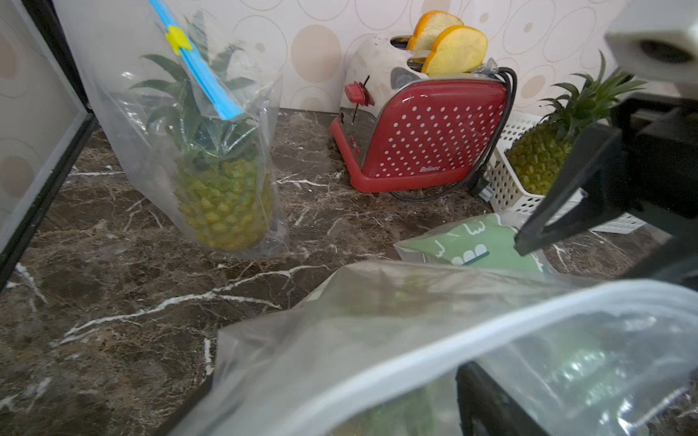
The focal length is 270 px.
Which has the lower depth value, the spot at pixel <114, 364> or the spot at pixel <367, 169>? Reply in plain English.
Of the spot at pixel <114, 364> and the spot at pixel <367, 169>, the one in front from the camera's view is the spot at pixel <114, 364>.
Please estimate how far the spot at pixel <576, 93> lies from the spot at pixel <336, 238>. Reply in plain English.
The vector from the spot at pixel <576, 93> to the spot at pixel <336, 238> has a length of 42.9 centimetres.
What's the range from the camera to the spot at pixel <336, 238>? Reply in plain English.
The image puts the spot at pixel <336, 238> at a depth of 43.2 centimetres.
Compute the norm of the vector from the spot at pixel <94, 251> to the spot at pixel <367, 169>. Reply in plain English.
The straight-line distance between the spot at pixel <94, 251> and the spot at pixel <367, 169> is 39.6 centimetres.
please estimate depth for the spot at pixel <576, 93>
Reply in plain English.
From the lens, the spot at pixel <576, 93> is about 42.6 centimetres away.
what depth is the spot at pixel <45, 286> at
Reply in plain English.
The distance from the camera to the spot at pixel <45, 286> is 31.3 centimetres.
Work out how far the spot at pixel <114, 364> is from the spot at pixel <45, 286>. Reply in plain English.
Measured in 3D, the distance from the spot at pixel <114, 364> to the spot at pixel <45, 286> is 13.1 centimetres.
